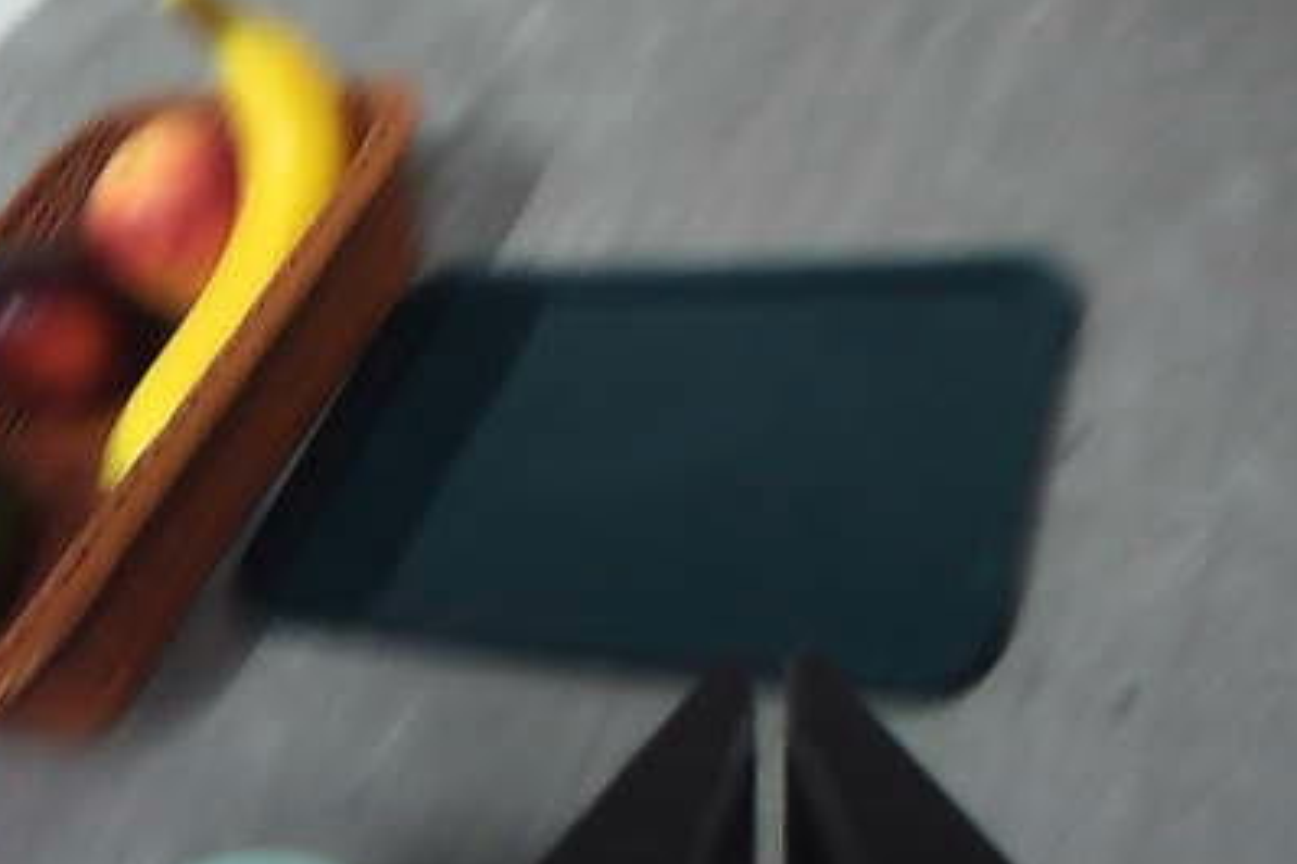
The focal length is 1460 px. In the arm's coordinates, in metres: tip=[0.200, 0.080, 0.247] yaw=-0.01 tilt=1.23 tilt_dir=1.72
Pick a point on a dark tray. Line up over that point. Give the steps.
Dark tray: at (672, 458)
Spot straight below the gripper: below the image
Offset right in the image ≈ -0.116 m
Offset up in the image ≈ 0.248 m
Image right, in the arm's axes = (cos(yaw), sin(yaw)) = (cos(-0.01), sin(-0.01)) = (1.000, -0.010)
Image up, in the arm's axes = (-sin(yaw), cos(yaw)) = (0.010, 1.000)
Move = offset right × image right + offset up × image up = -0.116 × (1.000, -0.010) + 0.248 × (0.010, 1.000) = (-0.114, 0.249) m
Goal = tip + move = (0.200, 0.080) + (-0.114, 0.249) = (0.086, 0.329) m
Length of the move = √((-0.114)² + 0.249²) = 0.274 m
Lined up to begin with (within 0.02 m)? 0.274 ≥ 0.02, so no
